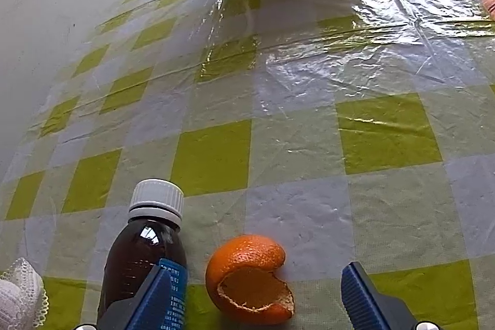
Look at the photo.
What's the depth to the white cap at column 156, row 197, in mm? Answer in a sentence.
The range from the camera to the white cap at column 156, row 197 is 161 mm.

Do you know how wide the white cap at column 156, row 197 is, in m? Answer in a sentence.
To fit around the white cap at column 156, row 197, the fingers should spread 0.021 m.

